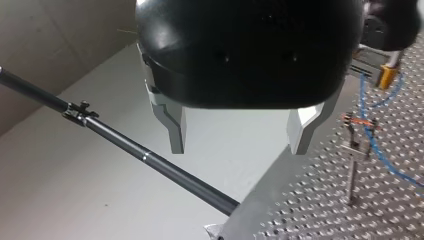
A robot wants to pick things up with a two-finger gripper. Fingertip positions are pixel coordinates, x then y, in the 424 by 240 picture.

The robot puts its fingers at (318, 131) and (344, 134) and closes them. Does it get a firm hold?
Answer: No

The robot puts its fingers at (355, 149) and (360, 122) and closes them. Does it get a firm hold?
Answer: Yes

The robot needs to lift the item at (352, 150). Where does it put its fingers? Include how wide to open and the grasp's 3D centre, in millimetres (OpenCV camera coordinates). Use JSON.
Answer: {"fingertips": [[323, 142], [373, 132]], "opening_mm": 56, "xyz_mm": [153, 12, 350]}

